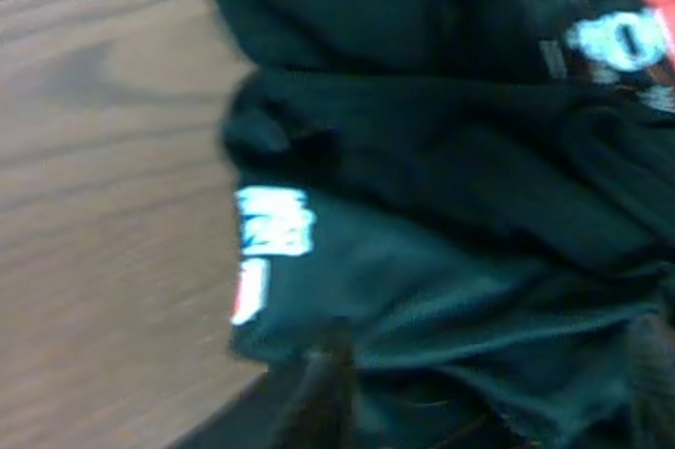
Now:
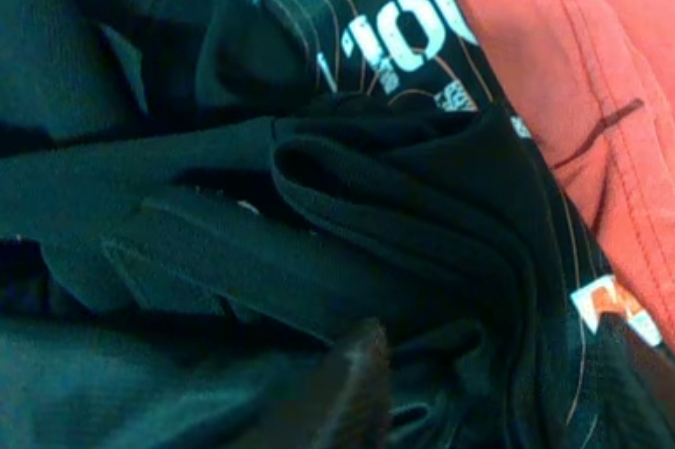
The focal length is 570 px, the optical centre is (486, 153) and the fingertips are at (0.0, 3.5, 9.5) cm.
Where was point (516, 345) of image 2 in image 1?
out of view
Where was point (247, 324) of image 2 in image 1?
[504, 236]
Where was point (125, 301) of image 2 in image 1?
[418, 202]
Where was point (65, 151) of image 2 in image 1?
[407, 77]
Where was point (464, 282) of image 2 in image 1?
out of view
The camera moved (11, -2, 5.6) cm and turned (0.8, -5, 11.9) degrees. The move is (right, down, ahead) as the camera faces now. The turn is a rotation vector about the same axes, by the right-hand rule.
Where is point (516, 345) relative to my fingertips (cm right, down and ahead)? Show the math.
Match in image 1: out of view, so can't triangulate
Depth by eye ≈ 16.2 cm
Right of the camera = (x - centre x) × depth / focal length = (516 - 486) × 16.2 / 570 = 0.9 cm
Down from the camera = (y - centre y) × depth / focal length = (345 - 153) × 16.2 / 570 = 5.5 cm
Offset = (right, down, depth) - fingertips = (0.9, 5.5, 16.2) - (0.0, 3.5, 9.5) = (0.9, 2.0, 6.7) cm
If I closed now, would that point be between the fingertips? no
